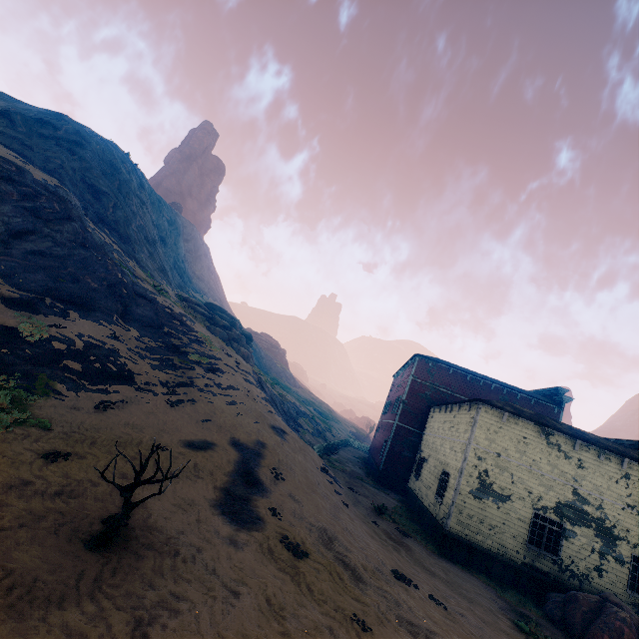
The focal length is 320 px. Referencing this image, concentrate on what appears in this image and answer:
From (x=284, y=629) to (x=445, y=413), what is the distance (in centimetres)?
1769

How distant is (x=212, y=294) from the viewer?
236 ft

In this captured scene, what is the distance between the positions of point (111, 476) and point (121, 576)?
12.3 feet

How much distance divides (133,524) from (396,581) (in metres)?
7.63

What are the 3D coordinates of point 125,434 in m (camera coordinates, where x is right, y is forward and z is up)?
(-6.70, 11.02, -3.98)

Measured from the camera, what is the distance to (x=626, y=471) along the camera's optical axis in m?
14.5

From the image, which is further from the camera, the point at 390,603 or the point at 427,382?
the point at 427,382

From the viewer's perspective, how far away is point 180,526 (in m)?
7.56

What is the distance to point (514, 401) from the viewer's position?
26391mm

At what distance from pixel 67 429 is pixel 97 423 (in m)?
1.07

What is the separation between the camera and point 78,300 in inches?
686

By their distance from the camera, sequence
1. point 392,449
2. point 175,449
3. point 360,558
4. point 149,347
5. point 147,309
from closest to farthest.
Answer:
point 360,558
point 175,449
point 149,347
point 147,309
point 392,449

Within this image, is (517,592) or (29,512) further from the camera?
(517,592)

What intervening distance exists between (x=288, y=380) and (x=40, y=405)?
188ft

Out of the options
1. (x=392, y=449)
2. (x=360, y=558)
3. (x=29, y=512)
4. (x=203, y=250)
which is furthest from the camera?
(x=203, y=250)

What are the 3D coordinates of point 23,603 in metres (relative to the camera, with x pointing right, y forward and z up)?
(-3.95, 4.26, -3.79)

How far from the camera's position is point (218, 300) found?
73.1 m

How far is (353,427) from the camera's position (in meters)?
68.1

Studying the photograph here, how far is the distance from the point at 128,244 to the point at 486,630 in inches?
1408

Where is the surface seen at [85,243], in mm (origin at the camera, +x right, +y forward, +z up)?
(-15538, 21203, 5069)

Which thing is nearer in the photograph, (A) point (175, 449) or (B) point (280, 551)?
(B) point (280, 551)

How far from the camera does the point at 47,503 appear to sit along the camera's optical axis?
641 centimetres

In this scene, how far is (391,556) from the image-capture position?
11.3 metres
